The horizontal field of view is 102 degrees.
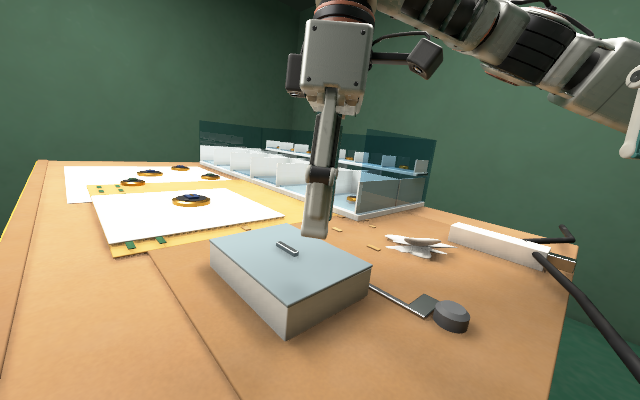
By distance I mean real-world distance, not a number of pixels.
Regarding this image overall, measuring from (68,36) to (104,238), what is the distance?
242.2 cm

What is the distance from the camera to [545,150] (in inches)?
66.81

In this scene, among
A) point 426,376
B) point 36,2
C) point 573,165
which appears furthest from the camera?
point 36,2

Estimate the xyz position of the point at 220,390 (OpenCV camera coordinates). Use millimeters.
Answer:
(-92, 177, 244)

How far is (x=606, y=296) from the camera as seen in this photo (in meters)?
1.56

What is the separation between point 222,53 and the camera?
107.48 inches

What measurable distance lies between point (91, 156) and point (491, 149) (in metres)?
3.18

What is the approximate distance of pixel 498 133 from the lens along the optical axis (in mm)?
1871

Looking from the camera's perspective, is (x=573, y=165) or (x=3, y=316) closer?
(x=3, y=316)

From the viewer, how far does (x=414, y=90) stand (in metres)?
2.28

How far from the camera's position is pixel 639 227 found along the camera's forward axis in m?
1.44

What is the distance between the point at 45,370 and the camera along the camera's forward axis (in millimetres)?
246

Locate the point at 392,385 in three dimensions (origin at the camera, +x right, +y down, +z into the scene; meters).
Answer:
(0.072, 0.184, 0.261)

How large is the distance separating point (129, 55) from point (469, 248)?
2872mm

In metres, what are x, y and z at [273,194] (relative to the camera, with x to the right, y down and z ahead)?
(-0.183, -0.022, 1.036)

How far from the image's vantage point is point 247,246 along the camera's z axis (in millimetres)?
426

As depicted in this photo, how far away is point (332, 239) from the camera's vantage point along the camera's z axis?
24.79 inches

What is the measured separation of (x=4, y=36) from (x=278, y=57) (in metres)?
2.23

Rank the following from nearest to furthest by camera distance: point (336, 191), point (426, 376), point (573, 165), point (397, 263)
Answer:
1. point (426, 376)
2. point (397, 263)
3. point (336, 191)
4. point (573, 165)

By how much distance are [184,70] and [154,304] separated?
280.3 cm

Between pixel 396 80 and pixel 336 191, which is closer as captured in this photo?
pixel 336 191

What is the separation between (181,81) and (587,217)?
3342 mm

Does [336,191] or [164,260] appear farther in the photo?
[336,191]
